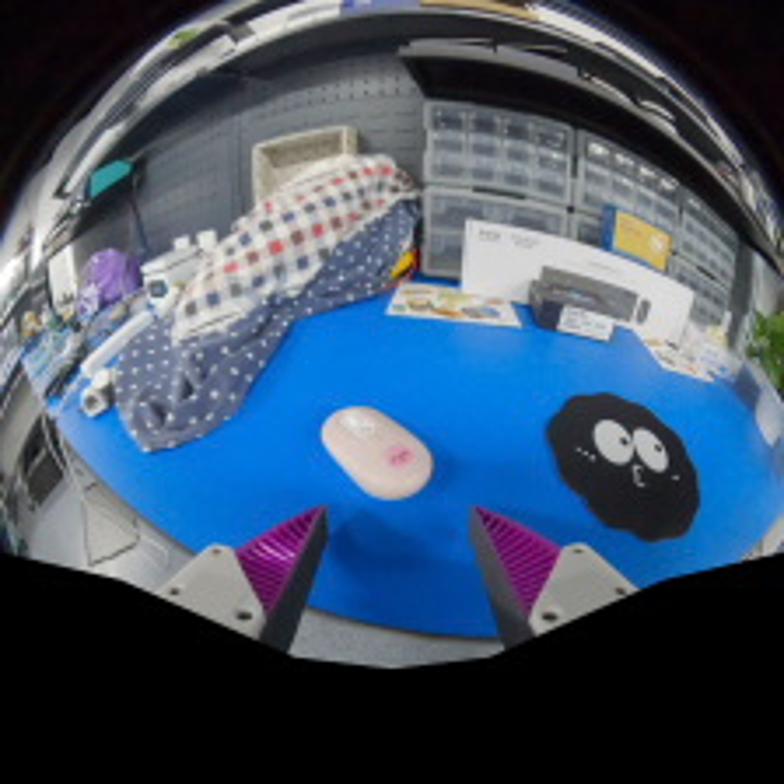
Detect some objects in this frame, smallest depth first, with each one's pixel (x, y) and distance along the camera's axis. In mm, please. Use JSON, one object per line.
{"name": "pink computer mouse", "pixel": [372, 449], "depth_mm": 223}
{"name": "polka dot cloth", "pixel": [169, 393], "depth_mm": 305}
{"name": "white printer box", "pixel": [498, 260], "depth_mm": 482}
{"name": "beige basket", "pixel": [274, 162], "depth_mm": 595}

